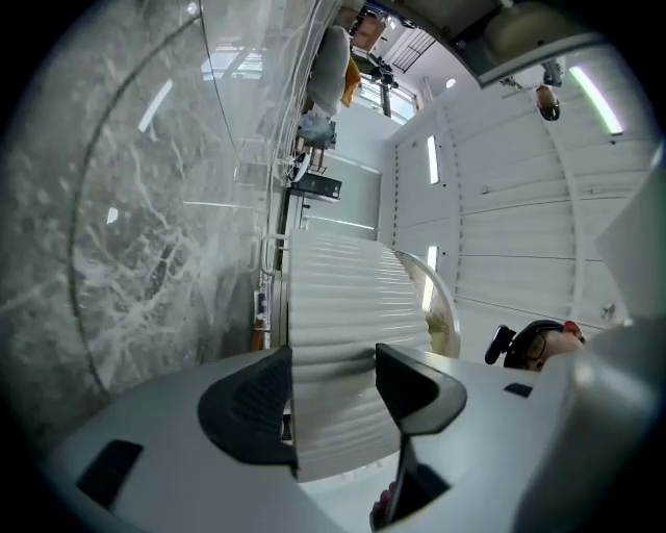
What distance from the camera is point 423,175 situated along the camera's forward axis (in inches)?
118.88

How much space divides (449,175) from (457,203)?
2.011ft

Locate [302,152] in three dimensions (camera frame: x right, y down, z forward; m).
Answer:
(-0.404, -1.502, 1.766)

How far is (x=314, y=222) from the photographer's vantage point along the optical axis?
3619 mm

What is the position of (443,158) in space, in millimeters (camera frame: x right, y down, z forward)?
(2207, -2172, 2381)

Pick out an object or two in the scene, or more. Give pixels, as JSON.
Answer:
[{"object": "ribbed panel", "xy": [338, 302]}]

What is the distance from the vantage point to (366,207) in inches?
156.73

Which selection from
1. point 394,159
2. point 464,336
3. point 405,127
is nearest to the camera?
point 464,336

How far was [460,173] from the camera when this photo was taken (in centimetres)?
215.3

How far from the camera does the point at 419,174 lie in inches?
122.15

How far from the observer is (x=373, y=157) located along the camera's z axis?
3.79 meters

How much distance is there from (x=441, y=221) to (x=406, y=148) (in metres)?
2.54

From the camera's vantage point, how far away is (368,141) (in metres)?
3.70

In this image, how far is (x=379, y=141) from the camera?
379.1 centimetres

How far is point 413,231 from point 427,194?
887 mm

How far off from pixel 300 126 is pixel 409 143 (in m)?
2.89

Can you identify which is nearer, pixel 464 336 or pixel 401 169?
pixel 464 336
